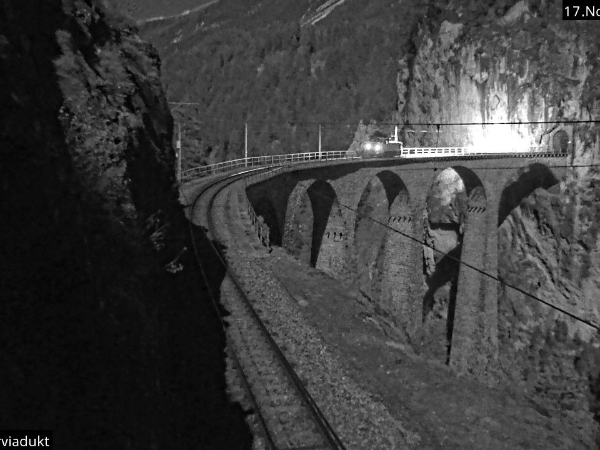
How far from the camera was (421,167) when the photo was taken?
3550cm

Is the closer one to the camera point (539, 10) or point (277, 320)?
point (277, 320)

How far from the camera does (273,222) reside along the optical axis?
1507 inches

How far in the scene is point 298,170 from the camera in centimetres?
3093

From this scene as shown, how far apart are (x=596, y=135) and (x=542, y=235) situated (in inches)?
325

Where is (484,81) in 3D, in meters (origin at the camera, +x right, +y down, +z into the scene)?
(16.63, -12.95, 45.27)

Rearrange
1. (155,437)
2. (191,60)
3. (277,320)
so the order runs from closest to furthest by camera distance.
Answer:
1. (155,437)
2. (277,320)
3. (191,60)

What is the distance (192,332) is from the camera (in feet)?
43.0

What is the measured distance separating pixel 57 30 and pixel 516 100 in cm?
3856

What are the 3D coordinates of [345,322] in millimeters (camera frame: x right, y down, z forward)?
(1441, 3080, 16077)

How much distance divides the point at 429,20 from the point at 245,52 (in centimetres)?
3209

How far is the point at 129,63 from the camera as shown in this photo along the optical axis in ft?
54.3

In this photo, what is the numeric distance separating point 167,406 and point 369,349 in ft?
20.5

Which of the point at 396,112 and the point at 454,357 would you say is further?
the point at 396,112

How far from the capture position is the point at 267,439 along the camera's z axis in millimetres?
9340

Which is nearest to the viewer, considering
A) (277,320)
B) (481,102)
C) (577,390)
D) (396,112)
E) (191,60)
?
(277,320)

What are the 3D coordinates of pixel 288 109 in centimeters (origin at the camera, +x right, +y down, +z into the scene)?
(-150, -1528, 6720)

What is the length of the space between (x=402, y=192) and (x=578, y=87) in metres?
15.4

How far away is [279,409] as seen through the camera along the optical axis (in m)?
10.4

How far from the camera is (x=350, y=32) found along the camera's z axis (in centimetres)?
6751

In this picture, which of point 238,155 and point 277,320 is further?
point 238,155

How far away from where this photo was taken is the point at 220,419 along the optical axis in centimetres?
1036

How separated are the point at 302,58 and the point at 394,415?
64566 mm
